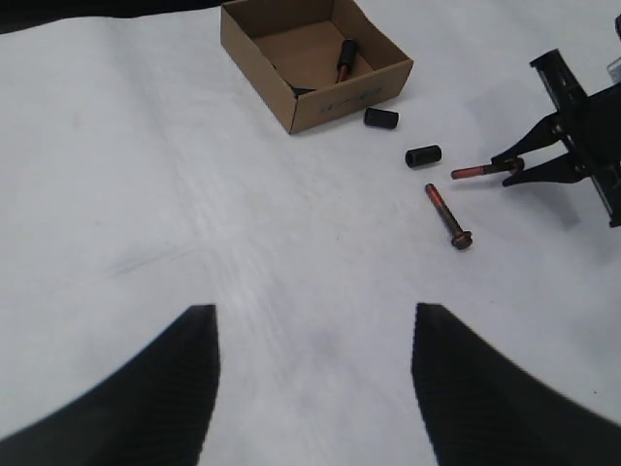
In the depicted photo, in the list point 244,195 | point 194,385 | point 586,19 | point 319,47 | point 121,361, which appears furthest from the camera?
point 586,19

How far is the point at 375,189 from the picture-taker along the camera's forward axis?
1.532 ft

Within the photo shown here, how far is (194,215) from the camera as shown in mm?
415

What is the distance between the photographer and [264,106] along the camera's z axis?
0.499 meters

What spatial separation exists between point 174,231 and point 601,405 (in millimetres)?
375

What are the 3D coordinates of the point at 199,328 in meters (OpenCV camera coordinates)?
(-0.023, 0.024, 0.100)

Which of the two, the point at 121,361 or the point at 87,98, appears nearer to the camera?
the point at 121,361

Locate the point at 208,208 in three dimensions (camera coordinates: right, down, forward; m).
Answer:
(-0.091, -0.004, 0.421)

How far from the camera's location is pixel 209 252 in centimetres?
39.8

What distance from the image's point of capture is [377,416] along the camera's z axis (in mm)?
354

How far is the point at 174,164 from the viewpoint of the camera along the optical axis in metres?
0.439

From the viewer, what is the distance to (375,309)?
399mm

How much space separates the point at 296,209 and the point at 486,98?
0.948 feet

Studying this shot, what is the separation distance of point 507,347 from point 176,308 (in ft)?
0.893

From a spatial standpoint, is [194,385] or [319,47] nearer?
[194,385]

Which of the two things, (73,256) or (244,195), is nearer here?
(73,256)

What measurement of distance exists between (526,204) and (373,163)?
0.162 meters

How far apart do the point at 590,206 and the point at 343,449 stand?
361 millimetres

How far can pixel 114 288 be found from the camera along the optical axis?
0.367 metres

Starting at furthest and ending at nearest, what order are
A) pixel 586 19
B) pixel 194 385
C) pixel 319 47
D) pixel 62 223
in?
pixel 586 19 > pixel 319 47 > pixel 62 223 > pixel 194 385

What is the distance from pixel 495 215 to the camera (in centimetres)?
47.7

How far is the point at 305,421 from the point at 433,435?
0.865ft

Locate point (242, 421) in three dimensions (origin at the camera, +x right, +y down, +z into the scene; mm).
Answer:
(-48, 145, 335)
